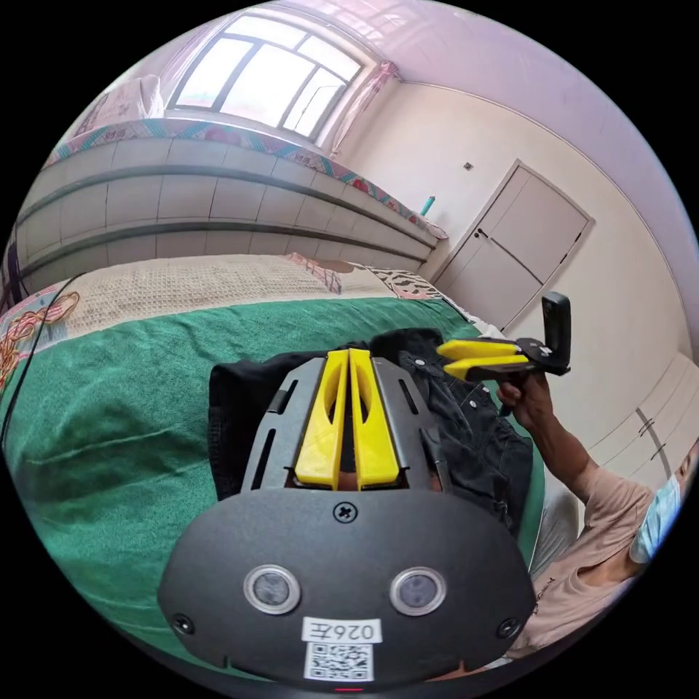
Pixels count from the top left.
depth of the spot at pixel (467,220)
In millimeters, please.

Roughly 1738 millimeters from the viewpoint.

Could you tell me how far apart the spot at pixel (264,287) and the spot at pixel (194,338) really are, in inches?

~7.9 inches

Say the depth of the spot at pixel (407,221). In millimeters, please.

Its depth is about 1418 millimeters.

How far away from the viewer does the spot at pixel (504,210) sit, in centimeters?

Looks like 143.6 centimeters.

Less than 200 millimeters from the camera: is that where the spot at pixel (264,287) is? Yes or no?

No.

